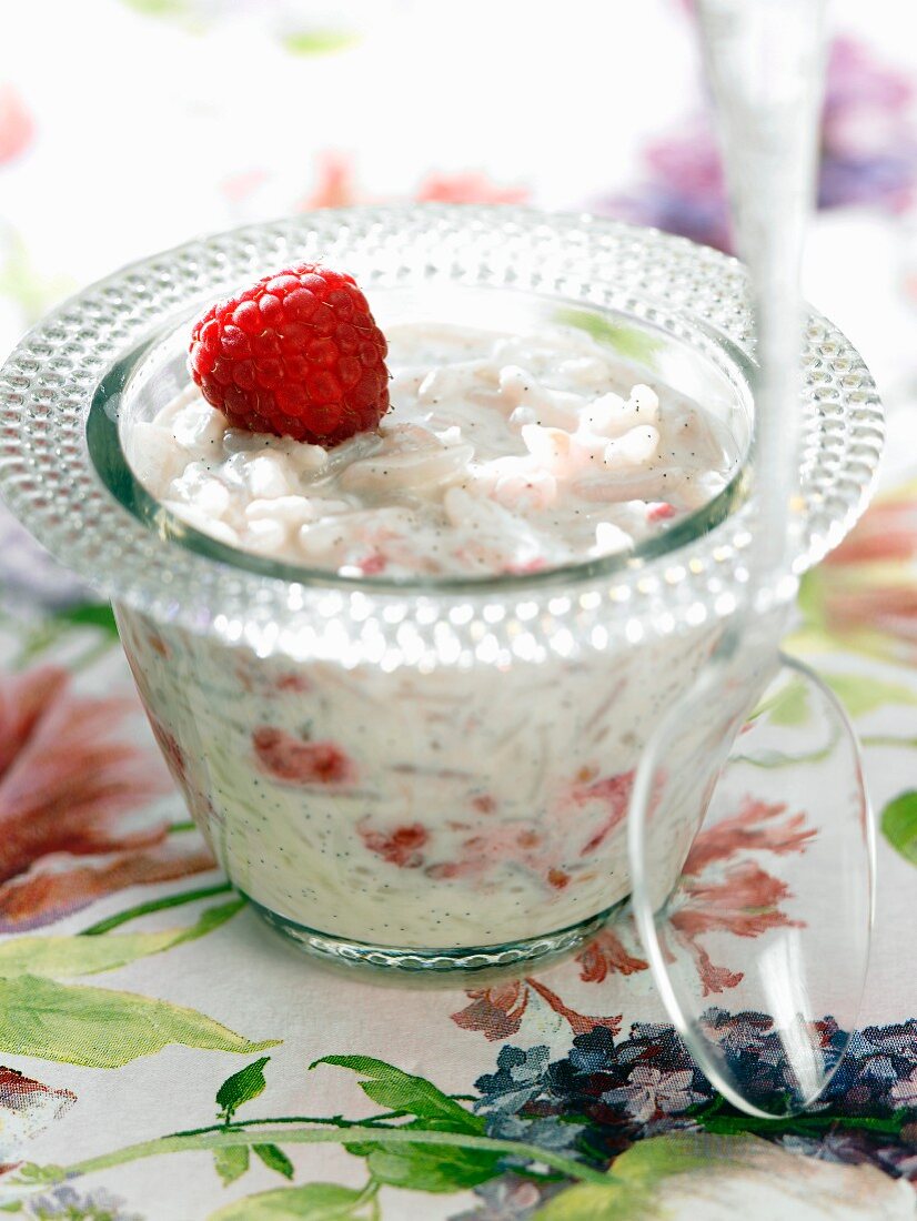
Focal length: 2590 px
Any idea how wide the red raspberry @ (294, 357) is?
Approximately 2.0 cm.
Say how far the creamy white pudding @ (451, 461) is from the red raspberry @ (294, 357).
Straight line: 2.1 cm.
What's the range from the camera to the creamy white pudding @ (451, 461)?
It's 28.7 cm away.
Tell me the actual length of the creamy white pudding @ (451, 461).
It comes to about 6.5 cm.
